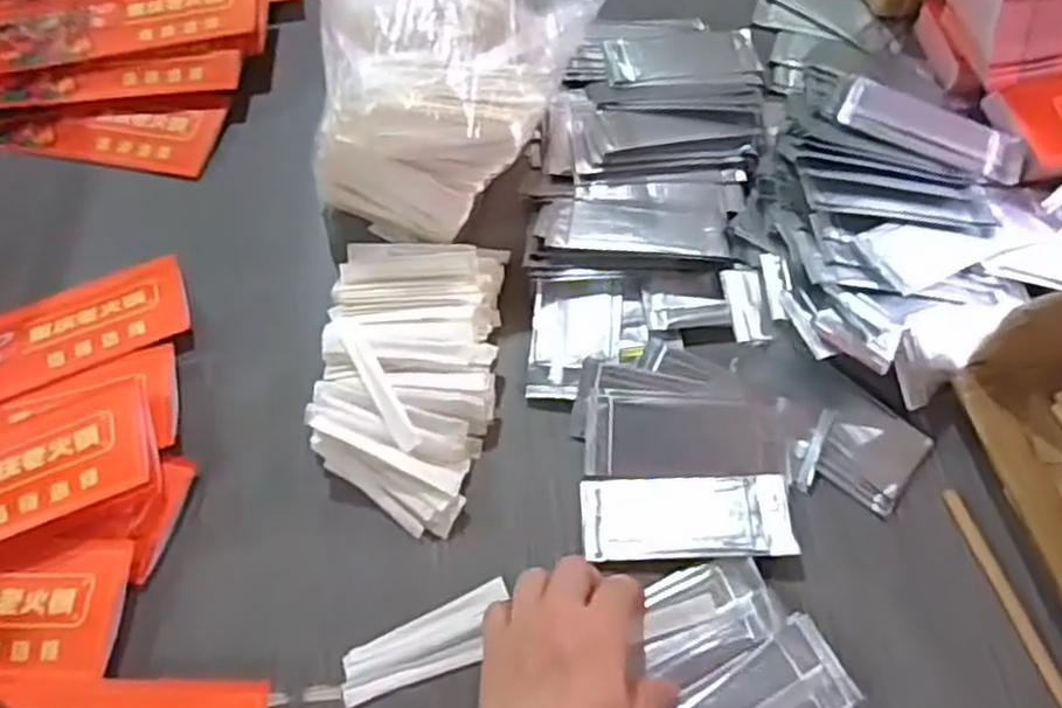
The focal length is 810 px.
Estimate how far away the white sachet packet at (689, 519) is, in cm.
47.5
